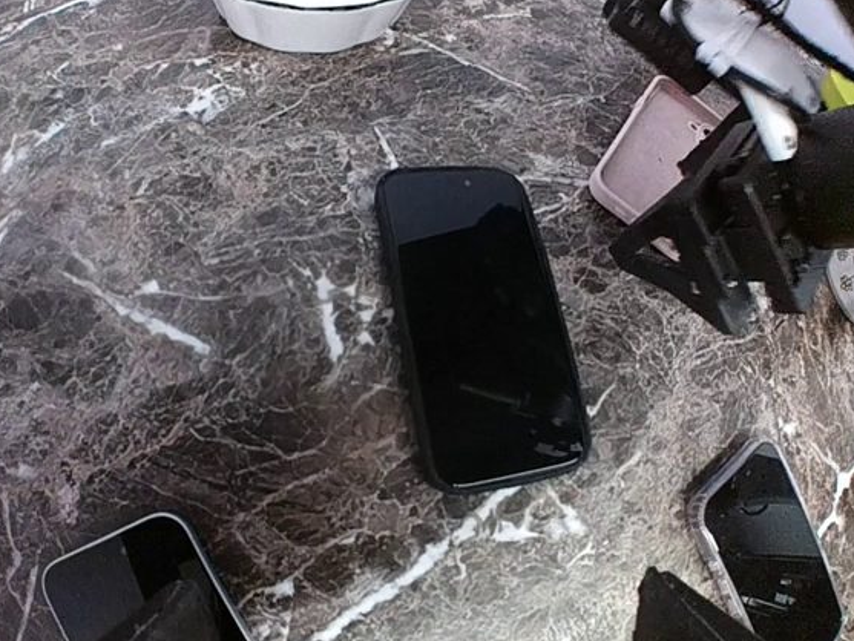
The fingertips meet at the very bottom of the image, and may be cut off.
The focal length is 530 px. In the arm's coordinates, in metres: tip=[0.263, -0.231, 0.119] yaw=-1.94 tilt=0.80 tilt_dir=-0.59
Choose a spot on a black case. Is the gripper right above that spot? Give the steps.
Black case: at (390, 264)
Where the gripper would land: (360, 570)
Error right in the image ≈ 0.010 m
Error up in the image ≈ 0.128 m
Image right, in the arm's axes = (cos(yaw), sin(yaw)) = (cos(-1.94), sin(-1.94)) = (-0.361, -0.933)
Image up, in the arm's axes = (-sin(yaw), cos(yaw)) = (0.933, -0.361)
Move = error right × image right + error up × image up = 0.010 × (-0.361, -0.933) + 0.128 × (0.933, -0.361) = (0.116, -0.056) m
Goal = tip + move = (0.263, -0.231) + (0.116, -0.056) = (0.379, -0.287) m
Length of the move = √(0.116² + (-0.056)²) = 0.129 m
Lined up (within 0.02 m)? 0.129 ≥ 0.02, so no
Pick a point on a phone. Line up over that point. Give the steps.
Phone: at (500, 417)
Where the gripper would land: (360, 570)
Error right in the image ≈ 0.056 m
Error up in the image ≈ 0.061 m
Image right, in the arm's axes = (cos(yaw), sin(yaw)) = (cos(-1.94), sin(-1.94)) = (-0.361, -0.933)
Image up, in the arm's axes = (-sin(yaw), cos(yaw)) = (0.933, -0.361)
Move = error right × image right + error up × image up = 0.056 × (-0.361, -0.933) + 0.061 × (0.933, -0.361) = (0.037, -0.074) m
Goal = tip + move = (0.263, -0.231) + (0.037, -0.074) = (0.300, -0.305) m
Length of the move = √(0.037² + (-0.074)²) = 0.083 m
Lined up already (within 0.02 m)? 0.083 ≥ 0.02, so no
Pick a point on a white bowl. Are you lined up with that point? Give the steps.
White bowl: at (289, 28)
Where the gripper would land: (360, 570)
Error right in the image ≈ -0.051 m
Error up in the image ≈ 0.261 m
Image right, in the arm's axes = (cos(yaw), sin(yaw)) = (cos(-1.94), sin(-1.94)) = (-0.361, -0.933)
Image up, in the arm's axes = (-sin(yaw), cos(yaw)) = (0.933, -0.361)
Move = error right × image right + error up × image up = -0.051 × (-0.361, -0.933) + 0.261 × (0.933, -0.361) = (0.262, -0.047) m
Goal = tip + move = (0.263, -0.231) + (0.262, -0.047) = (0.525, -0.278) m
Length of the move = √(0.262² + (-0.047)²) = 0.266 m
Lined up (within 0.02 m)? 0.266 ≥ 0.02, so no
